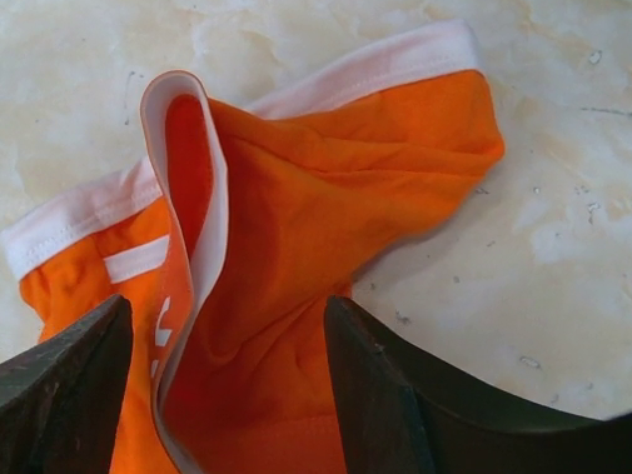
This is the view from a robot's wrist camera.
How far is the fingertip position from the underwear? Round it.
2 centimetres in a straight line.
